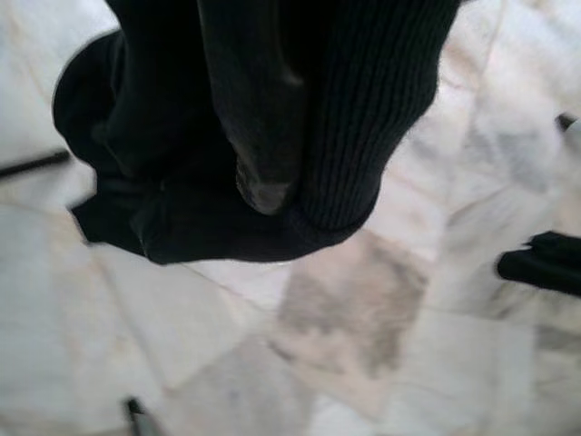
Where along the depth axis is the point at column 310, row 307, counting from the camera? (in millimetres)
700 millimetres
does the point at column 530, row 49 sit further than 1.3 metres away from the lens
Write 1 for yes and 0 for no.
0
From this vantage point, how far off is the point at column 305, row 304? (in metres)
0.698 metres
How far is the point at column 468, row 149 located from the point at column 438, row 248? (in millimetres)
213 millimetres
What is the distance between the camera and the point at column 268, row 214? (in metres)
0.086 metres
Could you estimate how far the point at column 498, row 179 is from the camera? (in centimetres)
77.7 centimetres
